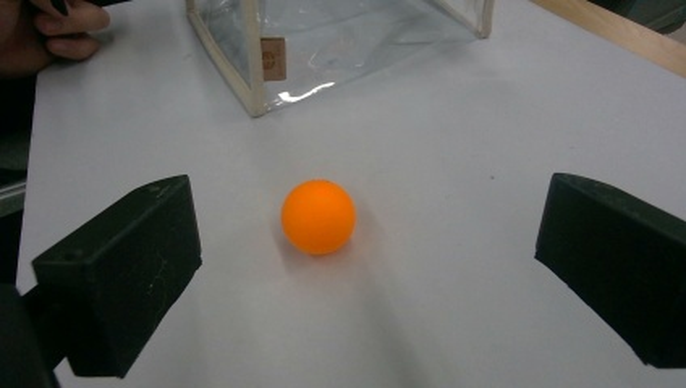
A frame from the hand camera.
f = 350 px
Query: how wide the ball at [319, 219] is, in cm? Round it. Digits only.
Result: 4
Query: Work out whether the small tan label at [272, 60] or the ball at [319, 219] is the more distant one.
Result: small tan label
